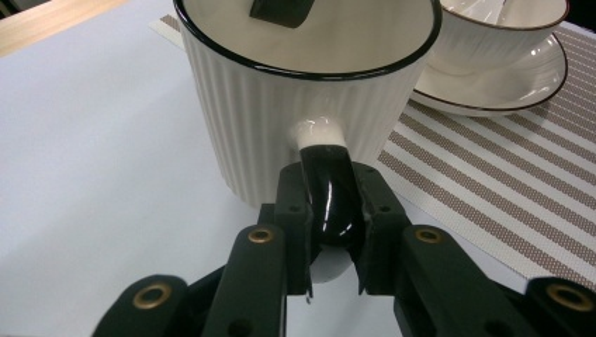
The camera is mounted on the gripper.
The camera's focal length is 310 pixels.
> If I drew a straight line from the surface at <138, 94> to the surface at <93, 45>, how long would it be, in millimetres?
84 millimetres
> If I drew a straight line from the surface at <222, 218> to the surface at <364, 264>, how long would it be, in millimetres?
143 millimetres
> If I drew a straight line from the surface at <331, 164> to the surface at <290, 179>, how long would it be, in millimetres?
16 millimetres
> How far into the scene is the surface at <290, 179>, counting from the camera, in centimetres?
8.9 centimetres
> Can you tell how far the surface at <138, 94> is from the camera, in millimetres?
254 millimetres
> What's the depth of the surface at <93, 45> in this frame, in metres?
0.283 metres
